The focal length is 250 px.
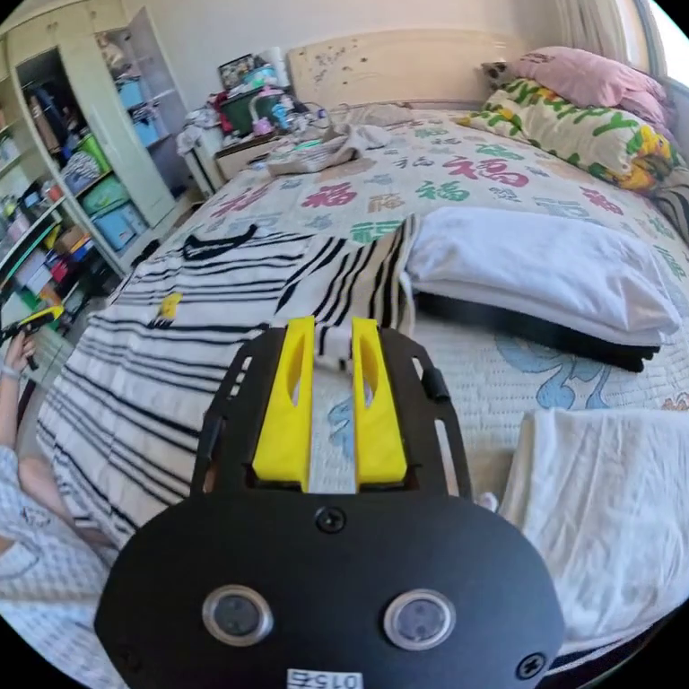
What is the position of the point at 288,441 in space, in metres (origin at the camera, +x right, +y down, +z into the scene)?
(-0.015, 0.027, 0.068)

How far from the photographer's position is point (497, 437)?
0.733ft

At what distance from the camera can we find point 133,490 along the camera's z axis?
23.9cm

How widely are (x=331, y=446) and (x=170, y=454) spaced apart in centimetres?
21.7

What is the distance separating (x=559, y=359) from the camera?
24.8 centimetres

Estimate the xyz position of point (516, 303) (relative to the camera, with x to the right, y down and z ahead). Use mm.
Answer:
(190, -42, 242)

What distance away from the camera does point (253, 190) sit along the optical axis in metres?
0.799

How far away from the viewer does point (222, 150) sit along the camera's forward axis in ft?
5.130

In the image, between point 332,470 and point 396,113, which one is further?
point 396,113

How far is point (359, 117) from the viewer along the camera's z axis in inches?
45.54

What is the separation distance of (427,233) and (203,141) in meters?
2.331

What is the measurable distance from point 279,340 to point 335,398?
0.646ft

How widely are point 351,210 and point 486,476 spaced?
552 mm

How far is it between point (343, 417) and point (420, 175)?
25.83 inches

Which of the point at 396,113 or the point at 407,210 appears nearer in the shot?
the point at 407,210

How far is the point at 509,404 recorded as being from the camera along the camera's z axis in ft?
0.783

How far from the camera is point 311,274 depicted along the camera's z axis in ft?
1.355

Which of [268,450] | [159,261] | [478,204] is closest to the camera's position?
[268,450]

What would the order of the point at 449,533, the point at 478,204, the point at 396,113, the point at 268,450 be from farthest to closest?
the point at 396,113, the point at 478,204, the point at 268,450, the point at 449,533

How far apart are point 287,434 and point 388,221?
0.492 metres

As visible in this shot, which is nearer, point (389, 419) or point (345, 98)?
point (389, 419)

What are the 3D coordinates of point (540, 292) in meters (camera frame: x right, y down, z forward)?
(0.210, -0.050, 0.221)

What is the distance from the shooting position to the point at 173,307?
0.449 metres
